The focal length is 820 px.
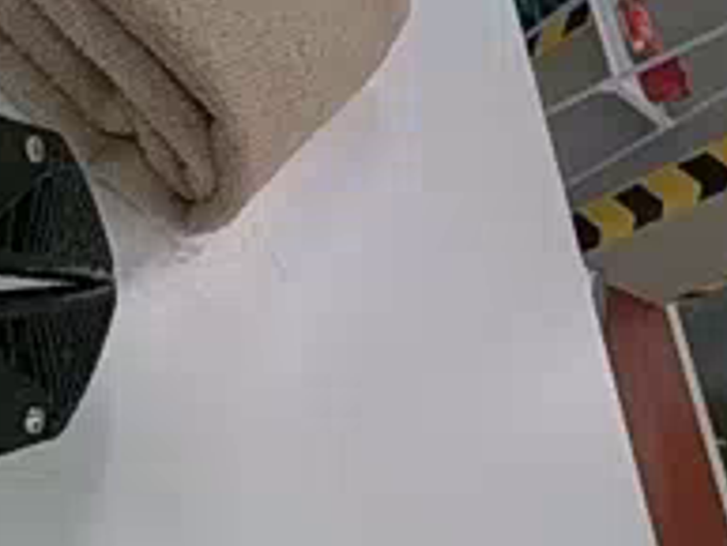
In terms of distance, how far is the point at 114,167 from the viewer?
0.254m

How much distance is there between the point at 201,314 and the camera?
259mm

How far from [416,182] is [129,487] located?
21.3 cm

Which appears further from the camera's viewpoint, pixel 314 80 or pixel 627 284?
pixel 627 284

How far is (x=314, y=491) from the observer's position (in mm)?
265

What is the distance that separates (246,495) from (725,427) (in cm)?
310.1

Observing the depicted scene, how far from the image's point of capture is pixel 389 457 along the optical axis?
0.976 feet

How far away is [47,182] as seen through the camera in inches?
6.89

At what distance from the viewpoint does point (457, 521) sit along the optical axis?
0.311 m

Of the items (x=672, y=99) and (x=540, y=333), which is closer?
(x=540, y=333)

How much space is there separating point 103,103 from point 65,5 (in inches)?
1.15

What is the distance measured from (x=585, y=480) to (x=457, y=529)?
0.110 meters

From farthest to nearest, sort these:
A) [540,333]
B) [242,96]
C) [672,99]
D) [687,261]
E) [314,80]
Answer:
[687,261]
[672,99]
[540,333]
[314,80]
[242,96]

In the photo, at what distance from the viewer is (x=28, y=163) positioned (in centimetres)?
16.9

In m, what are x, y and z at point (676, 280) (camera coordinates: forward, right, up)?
(2.654, 1.028, -0.026)

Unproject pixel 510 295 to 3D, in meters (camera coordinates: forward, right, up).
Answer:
(0.409, 0.074, -0.011)

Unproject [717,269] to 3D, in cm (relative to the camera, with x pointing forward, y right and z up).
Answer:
(260.7, 114.7, 1.1)

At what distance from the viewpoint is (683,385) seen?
9.235 ft

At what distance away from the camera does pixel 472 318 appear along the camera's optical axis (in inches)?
14.75

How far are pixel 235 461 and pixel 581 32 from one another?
93.85 inches

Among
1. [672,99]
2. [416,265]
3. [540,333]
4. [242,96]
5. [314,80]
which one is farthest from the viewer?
[672,99]

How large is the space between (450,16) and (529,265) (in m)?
0.161

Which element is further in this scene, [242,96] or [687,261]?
[687,261]
